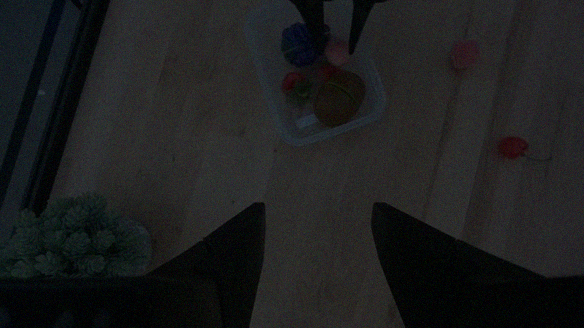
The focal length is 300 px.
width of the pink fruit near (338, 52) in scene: 2.8 cm
